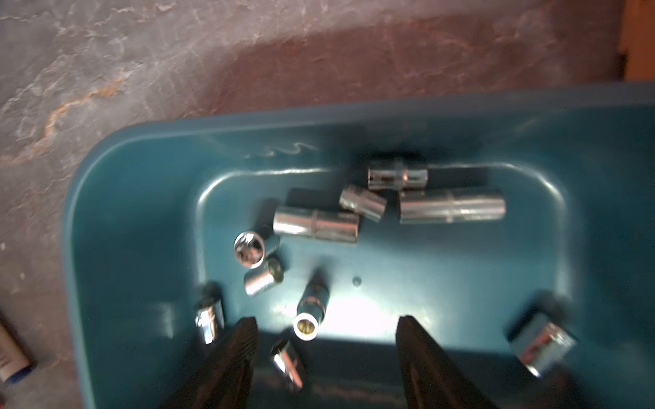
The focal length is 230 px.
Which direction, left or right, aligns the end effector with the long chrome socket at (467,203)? right
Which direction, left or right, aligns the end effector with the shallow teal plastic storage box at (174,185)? left
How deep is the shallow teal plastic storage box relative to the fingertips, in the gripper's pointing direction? 58 mm
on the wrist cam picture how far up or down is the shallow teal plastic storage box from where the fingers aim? up: 37 mm
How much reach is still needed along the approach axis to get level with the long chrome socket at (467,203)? 38 mm
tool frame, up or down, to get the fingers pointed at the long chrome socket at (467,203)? up
